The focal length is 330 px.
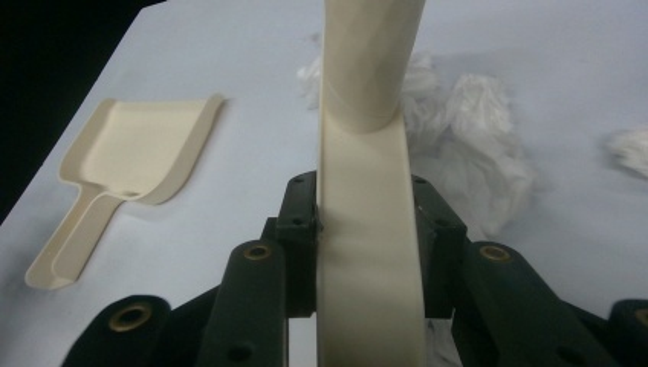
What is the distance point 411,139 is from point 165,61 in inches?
12.07

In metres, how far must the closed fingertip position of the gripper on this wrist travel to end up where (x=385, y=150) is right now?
0.024

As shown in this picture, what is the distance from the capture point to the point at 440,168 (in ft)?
0.514

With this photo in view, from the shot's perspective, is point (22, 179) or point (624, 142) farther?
point (22, 179)

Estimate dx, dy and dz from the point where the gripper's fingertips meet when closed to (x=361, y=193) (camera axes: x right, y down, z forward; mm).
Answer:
(1, -4, -22)

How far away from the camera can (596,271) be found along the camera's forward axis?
124mm

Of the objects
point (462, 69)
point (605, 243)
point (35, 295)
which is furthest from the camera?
point (35, 295)

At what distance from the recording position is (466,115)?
170 millimetres

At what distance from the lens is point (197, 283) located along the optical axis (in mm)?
205

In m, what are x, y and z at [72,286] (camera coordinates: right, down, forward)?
(-0.197, 0.081, 0.259)

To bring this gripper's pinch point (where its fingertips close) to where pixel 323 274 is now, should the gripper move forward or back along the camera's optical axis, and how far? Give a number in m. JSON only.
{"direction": "back", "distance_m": 0.032}

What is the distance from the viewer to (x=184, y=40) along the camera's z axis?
361 millimetres

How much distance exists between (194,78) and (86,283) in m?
0.197

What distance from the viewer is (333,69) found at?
0.088 m

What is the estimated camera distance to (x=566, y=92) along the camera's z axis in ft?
0.518

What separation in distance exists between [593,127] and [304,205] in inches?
5.55

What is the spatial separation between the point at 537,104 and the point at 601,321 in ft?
0.426

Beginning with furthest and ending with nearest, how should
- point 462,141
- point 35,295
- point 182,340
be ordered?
1. point 35,295
2. point 462,141
3. point 182,340

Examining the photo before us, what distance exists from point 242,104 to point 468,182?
185 mm

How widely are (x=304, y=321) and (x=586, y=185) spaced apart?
0.458 ft

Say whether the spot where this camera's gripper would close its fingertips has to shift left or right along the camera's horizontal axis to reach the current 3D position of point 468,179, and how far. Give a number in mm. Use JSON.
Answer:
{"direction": "right", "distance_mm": 55}

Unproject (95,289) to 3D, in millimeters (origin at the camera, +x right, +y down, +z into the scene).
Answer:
(-170, 79, 246)

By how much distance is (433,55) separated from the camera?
202 millimetres

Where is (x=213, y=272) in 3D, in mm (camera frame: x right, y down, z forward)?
(-68, 55, 204)

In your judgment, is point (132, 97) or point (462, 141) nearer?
point (462, 141)

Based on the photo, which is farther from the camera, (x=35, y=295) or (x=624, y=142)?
(x=35, y=295)

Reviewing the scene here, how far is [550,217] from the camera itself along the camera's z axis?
138mm
